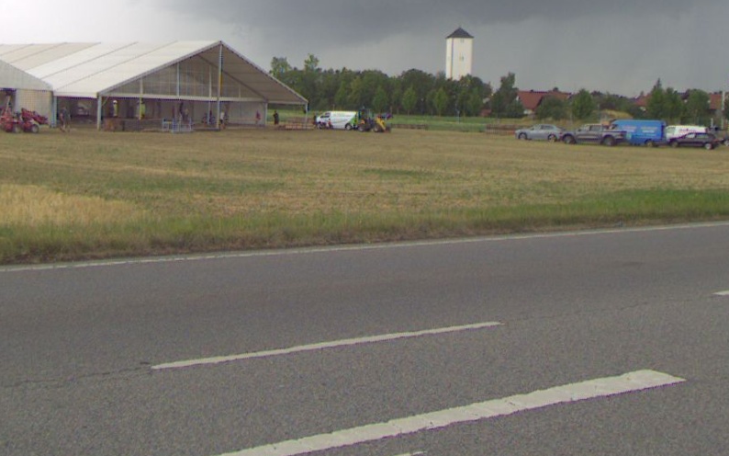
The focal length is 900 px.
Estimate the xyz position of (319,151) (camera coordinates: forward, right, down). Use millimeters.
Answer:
(45539, -2342, -3670)

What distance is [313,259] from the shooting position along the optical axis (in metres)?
9.85

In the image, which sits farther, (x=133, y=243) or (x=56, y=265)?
(x=133, y=243)

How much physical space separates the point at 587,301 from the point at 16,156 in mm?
28826

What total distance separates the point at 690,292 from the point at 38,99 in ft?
216

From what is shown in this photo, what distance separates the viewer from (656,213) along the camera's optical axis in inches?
645

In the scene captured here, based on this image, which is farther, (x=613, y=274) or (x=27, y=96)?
(x=27, y=96)

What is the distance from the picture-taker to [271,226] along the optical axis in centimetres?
1162

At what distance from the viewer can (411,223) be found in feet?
42.8

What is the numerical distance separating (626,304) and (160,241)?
5.01 metres

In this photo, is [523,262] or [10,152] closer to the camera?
[523,262]

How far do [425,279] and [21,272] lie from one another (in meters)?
3.79

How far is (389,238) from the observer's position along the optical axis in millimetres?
11804

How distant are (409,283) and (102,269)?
114 inches

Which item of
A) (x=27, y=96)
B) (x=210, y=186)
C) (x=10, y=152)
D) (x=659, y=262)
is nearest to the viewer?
(x=659, y=262)

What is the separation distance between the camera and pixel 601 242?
12.3m

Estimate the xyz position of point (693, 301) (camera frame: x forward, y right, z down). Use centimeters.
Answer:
(851, 277, 57)

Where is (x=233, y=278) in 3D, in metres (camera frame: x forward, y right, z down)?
(8.44, -1.23, 0.45)

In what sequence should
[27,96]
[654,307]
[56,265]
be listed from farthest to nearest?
[27,96] → [56,265] → [654,307]

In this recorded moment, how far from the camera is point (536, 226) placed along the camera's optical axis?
1372 centimetres

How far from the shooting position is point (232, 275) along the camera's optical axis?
8490 millimetres

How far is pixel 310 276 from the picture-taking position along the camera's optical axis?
344 inches

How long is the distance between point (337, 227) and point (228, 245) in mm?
2139
